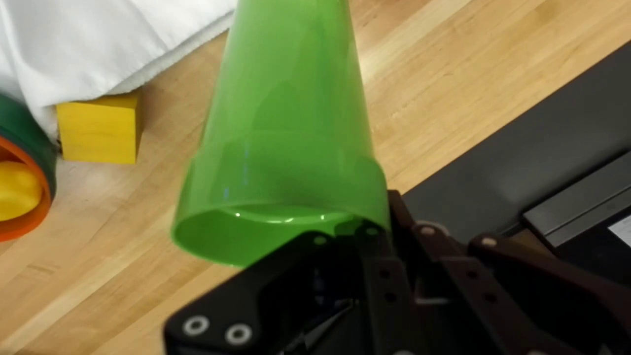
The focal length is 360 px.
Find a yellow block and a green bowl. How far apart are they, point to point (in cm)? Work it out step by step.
Yellow block: pixel (98, 130), depth ≈ 27.4 cm
Green bowl: pixel (24, 120), depth ≈ 27.1 cm
Gap in the image plane ≈ 5.4 cm
Depth gap = 27.4 - 27.1 = 0.3 cm
Distance = sqrt(gap in the image plane^2 + depth gap^2) = sqrt(5.4^2 + 0.3^2) = 5.4 cm
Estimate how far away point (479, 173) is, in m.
1.92
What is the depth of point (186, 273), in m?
0.47
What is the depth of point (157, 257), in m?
0.44
